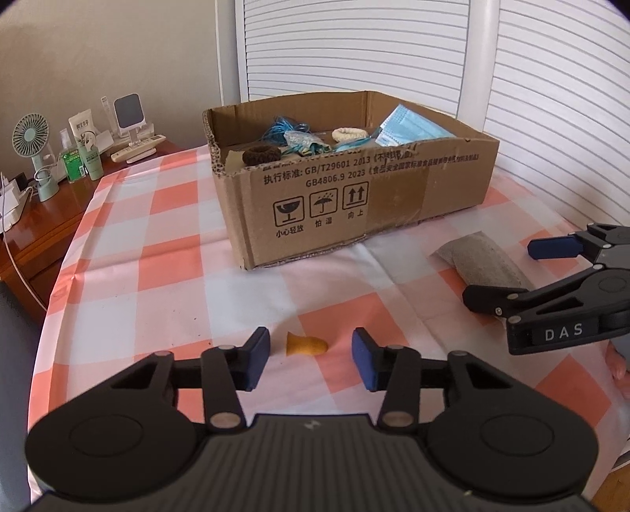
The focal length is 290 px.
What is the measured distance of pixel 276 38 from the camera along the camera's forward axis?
64.2 centimetres

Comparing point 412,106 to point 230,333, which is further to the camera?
point 412,106

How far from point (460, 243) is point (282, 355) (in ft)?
0.525

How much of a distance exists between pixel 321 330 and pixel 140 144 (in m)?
0.624

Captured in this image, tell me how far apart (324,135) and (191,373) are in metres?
0.377

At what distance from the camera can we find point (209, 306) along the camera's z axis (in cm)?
19.0

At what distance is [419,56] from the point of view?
1.393 ft

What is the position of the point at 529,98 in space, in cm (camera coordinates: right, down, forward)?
(33.4, -25.5, 30.1)

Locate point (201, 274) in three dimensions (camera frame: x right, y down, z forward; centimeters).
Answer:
(-8.3, 0.8, 21.0)

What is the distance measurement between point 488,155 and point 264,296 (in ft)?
0.767

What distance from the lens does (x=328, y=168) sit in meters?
0.177

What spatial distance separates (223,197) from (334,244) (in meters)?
0.093

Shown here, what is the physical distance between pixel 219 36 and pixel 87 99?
0.465 m

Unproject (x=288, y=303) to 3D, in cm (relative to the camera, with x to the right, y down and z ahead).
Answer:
(-1.5, 2.6, 19.1)

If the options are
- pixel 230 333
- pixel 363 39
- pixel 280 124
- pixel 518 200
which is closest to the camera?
pixel 230 333

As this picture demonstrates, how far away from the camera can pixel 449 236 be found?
241mm

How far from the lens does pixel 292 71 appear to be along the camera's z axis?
0.677 m

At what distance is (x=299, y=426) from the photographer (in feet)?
0.191

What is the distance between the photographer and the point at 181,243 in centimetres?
23.8

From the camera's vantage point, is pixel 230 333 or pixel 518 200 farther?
pixel 518 200

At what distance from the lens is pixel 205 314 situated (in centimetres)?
18.4

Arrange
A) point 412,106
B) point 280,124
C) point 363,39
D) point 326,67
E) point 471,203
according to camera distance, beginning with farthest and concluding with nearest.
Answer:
point 326,67
point 363,39
point 280,124
point 412,106
point 471,203

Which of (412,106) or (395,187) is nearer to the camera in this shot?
(395,187)
